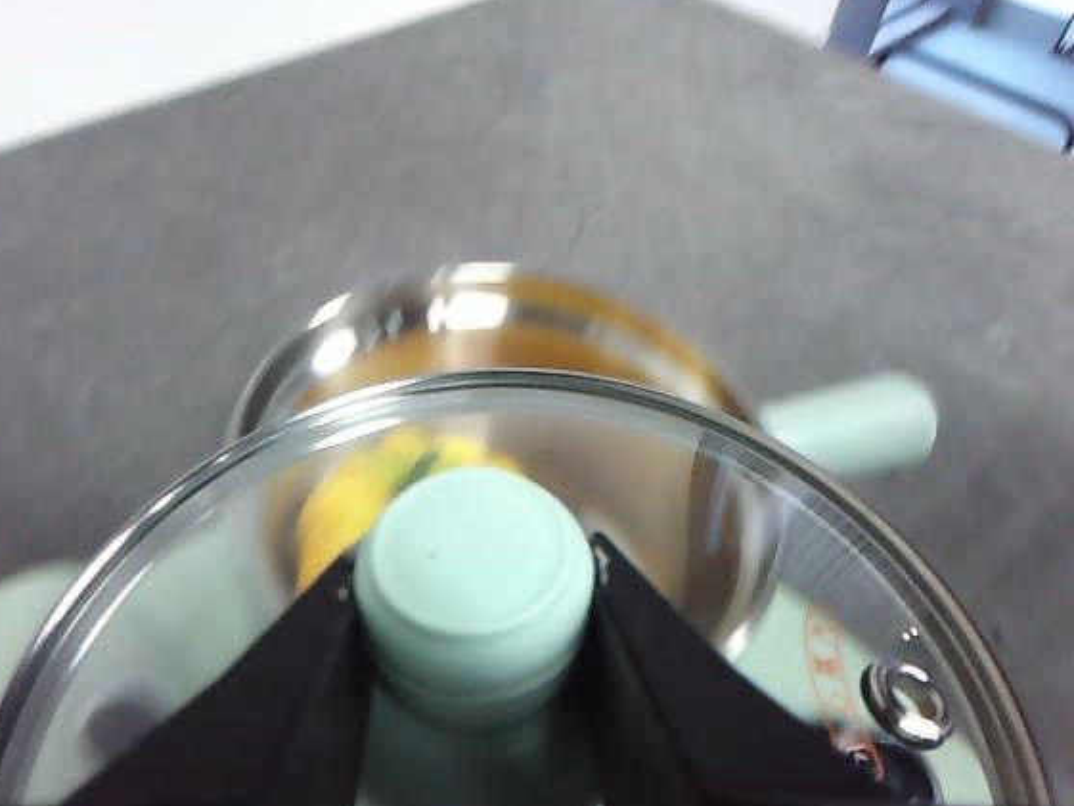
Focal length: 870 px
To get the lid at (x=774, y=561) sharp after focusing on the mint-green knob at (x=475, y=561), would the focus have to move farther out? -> yes
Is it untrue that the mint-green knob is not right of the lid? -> no
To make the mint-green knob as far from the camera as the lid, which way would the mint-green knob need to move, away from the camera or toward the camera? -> away from the camera
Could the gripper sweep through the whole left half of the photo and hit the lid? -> no
